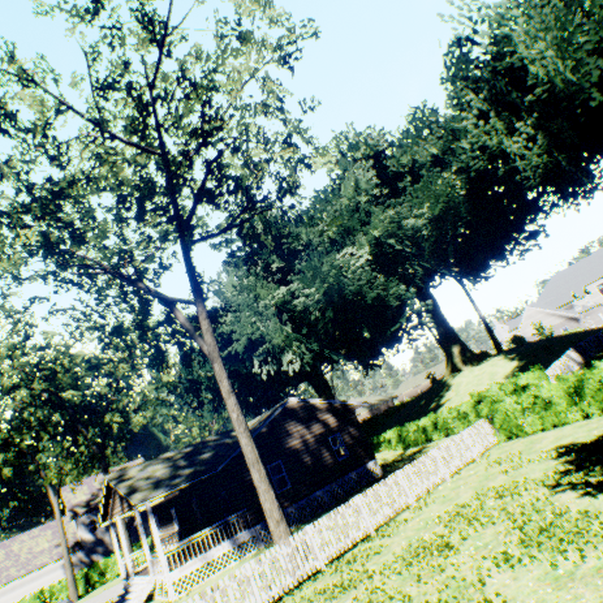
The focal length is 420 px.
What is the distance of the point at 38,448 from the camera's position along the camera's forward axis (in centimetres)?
3975

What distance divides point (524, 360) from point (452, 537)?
110ft

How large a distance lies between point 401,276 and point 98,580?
3978 centimetres

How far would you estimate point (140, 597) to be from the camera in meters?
21.3

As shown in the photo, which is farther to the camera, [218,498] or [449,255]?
[449,255]

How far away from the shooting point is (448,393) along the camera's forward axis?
1748 inches

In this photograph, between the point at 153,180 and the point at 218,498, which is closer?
the point at 153,180

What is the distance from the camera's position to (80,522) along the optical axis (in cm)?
5040

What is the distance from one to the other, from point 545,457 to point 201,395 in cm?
3552

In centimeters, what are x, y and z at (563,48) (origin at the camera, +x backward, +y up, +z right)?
(-1771, 1059, 1083)

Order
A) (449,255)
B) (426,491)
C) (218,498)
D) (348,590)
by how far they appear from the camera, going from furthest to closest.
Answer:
(449,255), (218,498), (426,491), (348,590)

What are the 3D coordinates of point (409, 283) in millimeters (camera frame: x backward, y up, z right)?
(-41969, 1952, 10459)

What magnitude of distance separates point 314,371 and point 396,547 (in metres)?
24.3

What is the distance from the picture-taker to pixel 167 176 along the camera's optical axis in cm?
1618

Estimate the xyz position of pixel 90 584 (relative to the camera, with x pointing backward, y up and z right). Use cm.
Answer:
(-3715, -2497, -1886)

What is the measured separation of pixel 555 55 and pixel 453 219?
21.6 metres

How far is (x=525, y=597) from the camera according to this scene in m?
8.11

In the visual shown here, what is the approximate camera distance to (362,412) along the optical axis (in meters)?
74.3

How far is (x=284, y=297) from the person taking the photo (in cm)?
3853

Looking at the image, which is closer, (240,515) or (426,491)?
(426,491)

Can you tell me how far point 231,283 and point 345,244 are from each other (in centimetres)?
1303

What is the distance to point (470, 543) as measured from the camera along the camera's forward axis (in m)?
11.5

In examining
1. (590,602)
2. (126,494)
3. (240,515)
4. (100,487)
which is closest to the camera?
(590,602)
